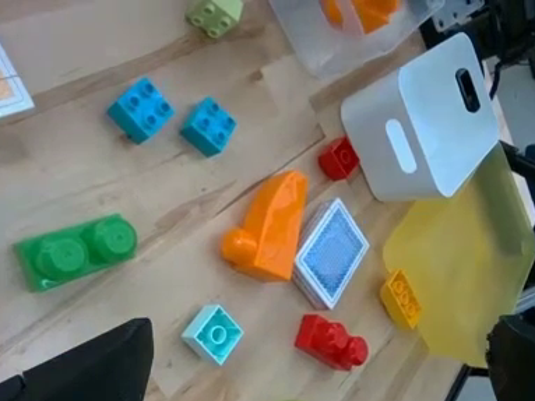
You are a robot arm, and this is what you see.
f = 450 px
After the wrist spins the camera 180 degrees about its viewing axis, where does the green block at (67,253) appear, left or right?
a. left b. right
b
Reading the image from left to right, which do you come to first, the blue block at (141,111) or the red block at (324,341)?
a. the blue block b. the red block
a
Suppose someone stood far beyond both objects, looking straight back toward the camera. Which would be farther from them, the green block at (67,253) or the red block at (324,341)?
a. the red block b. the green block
b
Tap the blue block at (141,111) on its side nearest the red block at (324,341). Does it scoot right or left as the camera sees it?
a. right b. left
b
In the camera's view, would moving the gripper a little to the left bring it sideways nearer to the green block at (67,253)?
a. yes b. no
a
